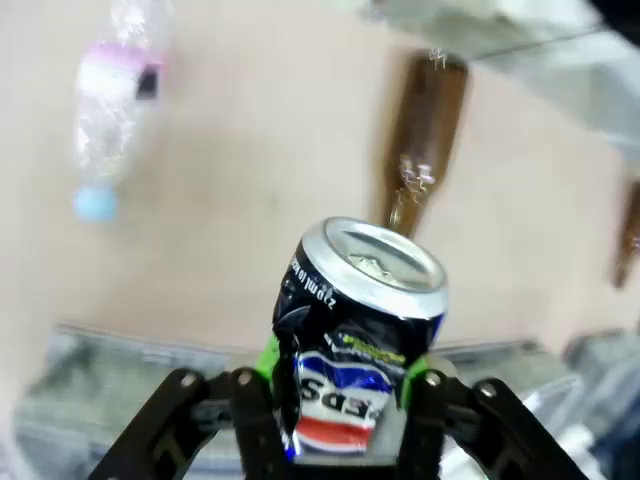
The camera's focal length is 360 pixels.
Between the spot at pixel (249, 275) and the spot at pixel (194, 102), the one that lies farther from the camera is the spot at pixel (249, 275).
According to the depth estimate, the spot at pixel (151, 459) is 73 mm from the camera.
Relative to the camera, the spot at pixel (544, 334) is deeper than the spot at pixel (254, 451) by 389 mm.
